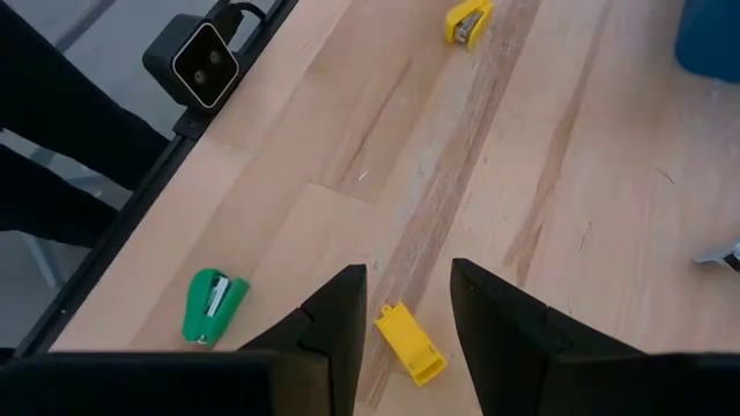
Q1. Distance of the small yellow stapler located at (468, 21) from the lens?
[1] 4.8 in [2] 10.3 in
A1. [2] 10.3 in

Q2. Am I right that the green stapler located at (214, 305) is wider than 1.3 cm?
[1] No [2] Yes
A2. [2] Yes

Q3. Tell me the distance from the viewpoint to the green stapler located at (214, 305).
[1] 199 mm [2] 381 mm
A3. [1] 199 mm

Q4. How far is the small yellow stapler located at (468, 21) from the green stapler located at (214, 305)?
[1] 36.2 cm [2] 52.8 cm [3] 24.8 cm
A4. [3] 24.8 cm

